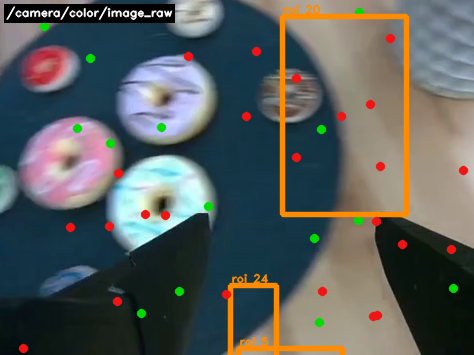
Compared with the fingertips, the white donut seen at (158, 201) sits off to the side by 102 millimetres left.
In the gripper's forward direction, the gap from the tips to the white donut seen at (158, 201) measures 143 millimetres.
